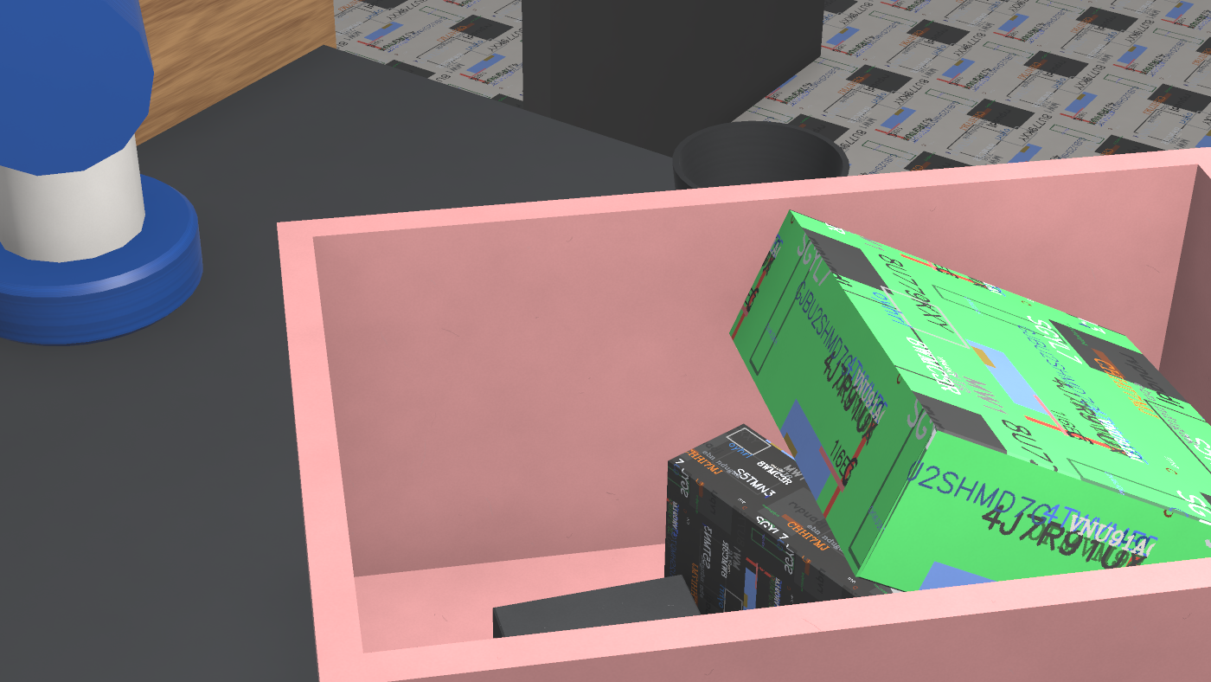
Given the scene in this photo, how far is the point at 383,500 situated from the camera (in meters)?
0.852

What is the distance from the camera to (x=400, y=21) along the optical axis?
11.404 feet

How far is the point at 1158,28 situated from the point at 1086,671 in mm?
3025

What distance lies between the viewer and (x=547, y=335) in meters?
0.821

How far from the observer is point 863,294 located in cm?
73.9

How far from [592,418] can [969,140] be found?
238.2 cm

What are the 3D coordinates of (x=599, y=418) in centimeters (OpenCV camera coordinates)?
(-0.2, 3.2, 84.8)

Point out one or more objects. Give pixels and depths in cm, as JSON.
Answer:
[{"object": "box", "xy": [966, 420], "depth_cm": 65.5}]

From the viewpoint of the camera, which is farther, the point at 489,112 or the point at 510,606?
the point at 489,112

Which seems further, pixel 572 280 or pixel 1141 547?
pixel 572 280

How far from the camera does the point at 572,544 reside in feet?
2.896

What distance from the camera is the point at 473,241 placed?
0.792 meters

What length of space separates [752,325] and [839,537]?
0.492 feet

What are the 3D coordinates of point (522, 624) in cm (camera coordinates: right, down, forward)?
(-3.2, 10.8, 78.7)

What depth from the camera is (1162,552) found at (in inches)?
26.30

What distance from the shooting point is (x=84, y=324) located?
1011mm

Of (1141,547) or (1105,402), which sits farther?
(1105,402)

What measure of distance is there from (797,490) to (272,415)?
30.1 cm
